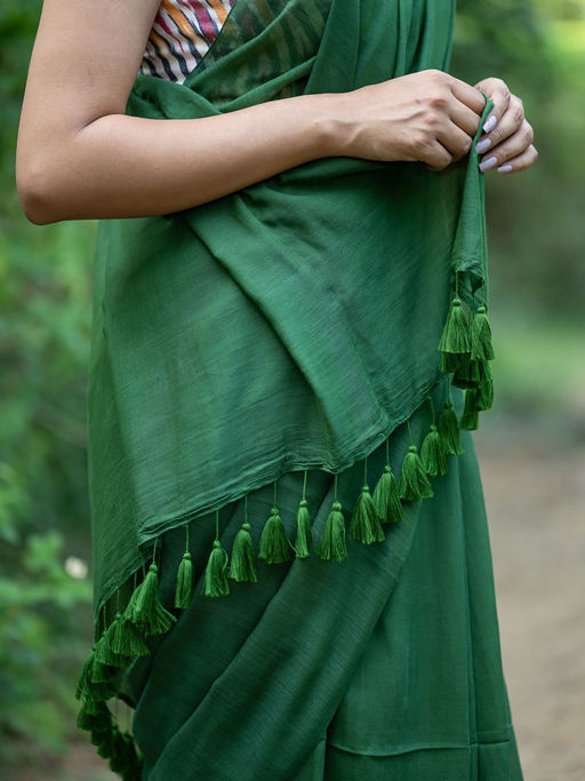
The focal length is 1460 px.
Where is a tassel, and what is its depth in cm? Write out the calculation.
Location: (184, 579)
Edges: (183, 610), (187, 525)
Apparent span = sqrt((187 - 183)**2 + (610 - 525)**2) = 85 px
Physical span ~ 6.3 cm
Distance = focal length * physical span / apparent span = 1460 * 6.3 / 85 = 108.2 cm
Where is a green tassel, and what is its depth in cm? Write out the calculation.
Location: (150, 606)
Edges: (152, 562), (153, 634)
Apparent span = sqrt((153 - 152)**2 + (634 - 562)**2) = 72 px
Physical span ~ 5.3 cm
Distance = focal length * physical span / apparent span = 1460 * 5.3 / 72 = 107.5 cm
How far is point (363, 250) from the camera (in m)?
1.09
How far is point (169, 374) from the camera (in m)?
1.11
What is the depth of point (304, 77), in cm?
109.1
